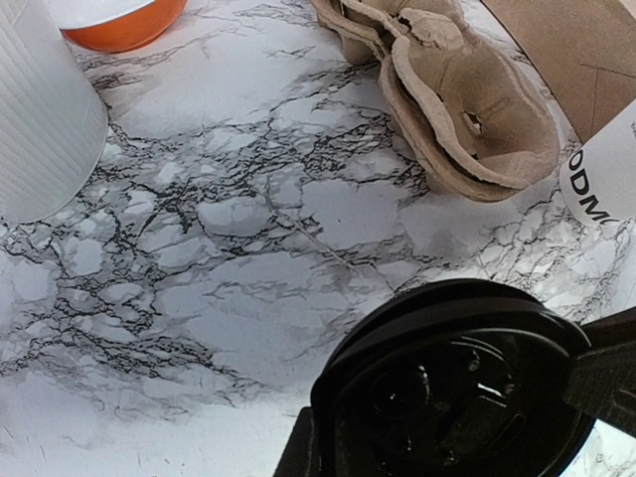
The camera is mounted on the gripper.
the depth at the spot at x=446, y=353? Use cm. 8.5 cm
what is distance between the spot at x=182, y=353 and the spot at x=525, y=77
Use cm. 26.2 cm
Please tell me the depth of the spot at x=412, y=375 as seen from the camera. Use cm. 8.6 cm
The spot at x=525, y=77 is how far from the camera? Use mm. 172 mm
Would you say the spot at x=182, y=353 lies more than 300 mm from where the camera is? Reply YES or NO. NO
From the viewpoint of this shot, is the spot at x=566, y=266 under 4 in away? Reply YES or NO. NO
